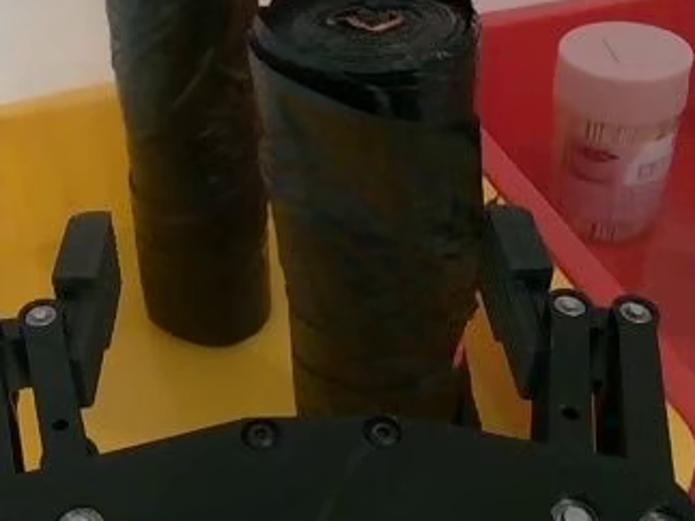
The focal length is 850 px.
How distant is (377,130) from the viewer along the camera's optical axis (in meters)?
0.17

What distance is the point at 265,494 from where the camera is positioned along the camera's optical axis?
0.11 meters

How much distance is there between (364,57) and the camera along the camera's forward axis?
0.17 m

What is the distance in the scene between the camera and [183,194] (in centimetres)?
29.2

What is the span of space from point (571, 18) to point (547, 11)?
0.01 m

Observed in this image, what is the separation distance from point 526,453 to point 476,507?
13 mm

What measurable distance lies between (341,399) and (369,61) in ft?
0.33

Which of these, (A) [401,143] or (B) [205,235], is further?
(B) [205,235]

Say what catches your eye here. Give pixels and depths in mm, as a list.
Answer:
- garbage bag (373, 188): 177 mm

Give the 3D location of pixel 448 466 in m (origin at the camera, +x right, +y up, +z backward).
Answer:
(0.013, -0.027, -0.116)

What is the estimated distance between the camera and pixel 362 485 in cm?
11.2

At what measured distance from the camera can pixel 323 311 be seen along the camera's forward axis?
0.21 metres

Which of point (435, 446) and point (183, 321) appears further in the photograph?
point (183, 321)

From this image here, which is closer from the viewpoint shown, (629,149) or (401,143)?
(401,143)

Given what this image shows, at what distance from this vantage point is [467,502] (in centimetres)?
11.1

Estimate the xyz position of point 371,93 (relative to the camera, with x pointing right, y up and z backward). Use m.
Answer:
(0.004, 0.032, -0.162)

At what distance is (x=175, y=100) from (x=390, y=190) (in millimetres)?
118

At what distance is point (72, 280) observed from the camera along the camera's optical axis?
16.0cm
